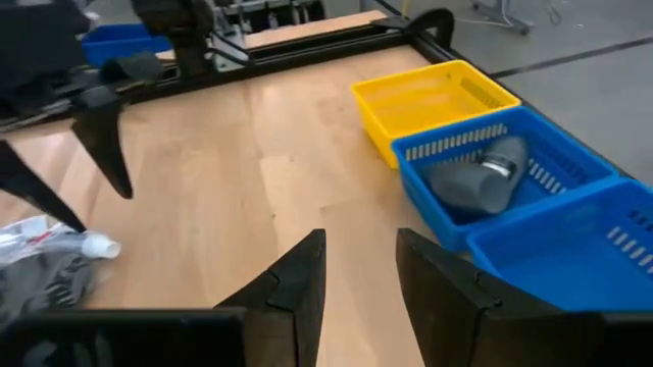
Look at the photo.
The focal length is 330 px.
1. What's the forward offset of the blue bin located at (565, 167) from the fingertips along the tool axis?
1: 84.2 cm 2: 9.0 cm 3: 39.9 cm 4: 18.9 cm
4
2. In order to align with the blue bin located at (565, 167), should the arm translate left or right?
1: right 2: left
1
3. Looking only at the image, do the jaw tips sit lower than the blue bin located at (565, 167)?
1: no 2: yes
2
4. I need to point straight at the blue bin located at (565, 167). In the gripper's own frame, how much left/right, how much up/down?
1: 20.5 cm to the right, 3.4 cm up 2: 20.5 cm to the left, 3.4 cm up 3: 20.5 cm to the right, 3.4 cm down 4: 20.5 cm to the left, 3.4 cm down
3
